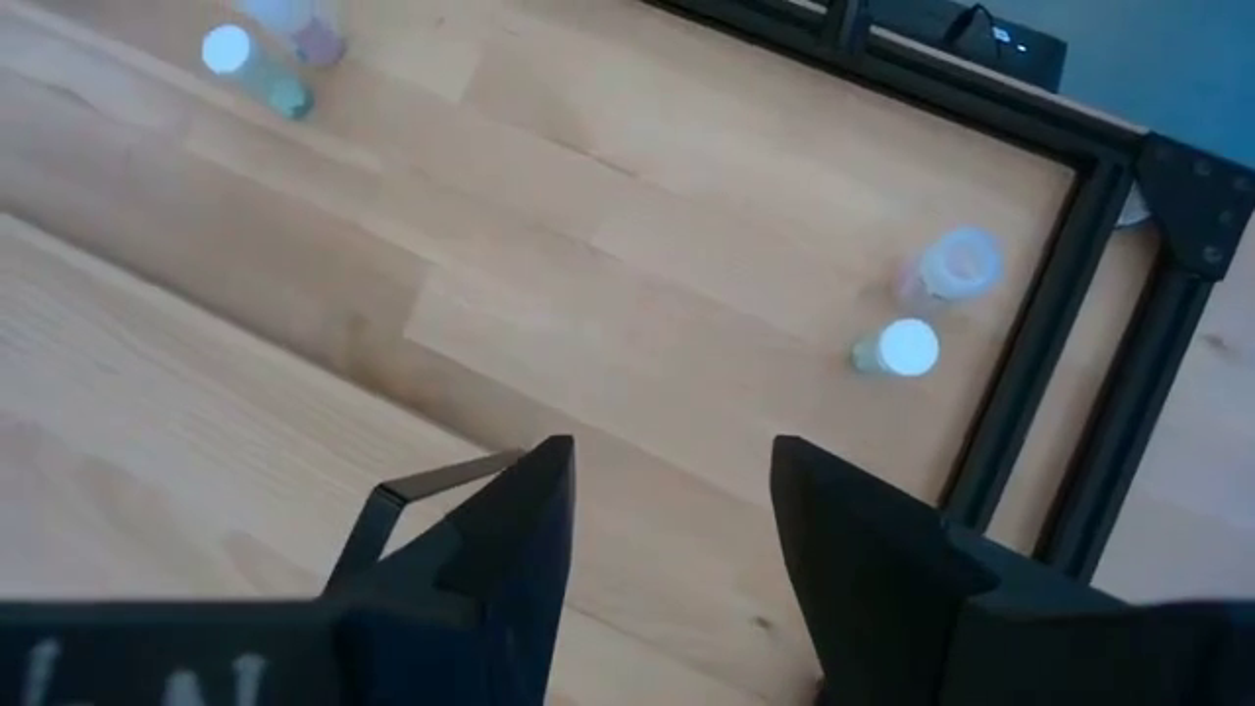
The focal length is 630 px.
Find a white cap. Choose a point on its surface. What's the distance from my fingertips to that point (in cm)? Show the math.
Where the fingertips would meet: pixel (689, 457), depth ≈ 10.9 cm
White cap: pixel (228, 42), depth ≈ 33.3 cm
Ahead = object depth - fingertip depth = 33.3 - 10.9 = 22.4 cm
Right of the fingertips ≈ -22.4 cm
Down from the fingertips ≈ -18.2 cm
Straight-line distance = √(ahead² + right² + down²) = √(22.4² + (-22.4)² + (-18.2)²) = 36.5 cm
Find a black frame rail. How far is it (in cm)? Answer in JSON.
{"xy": [1197, 187], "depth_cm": 31.8}
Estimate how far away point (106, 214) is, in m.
0.40
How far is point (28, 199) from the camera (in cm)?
40.6
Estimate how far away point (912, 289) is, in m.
0.34
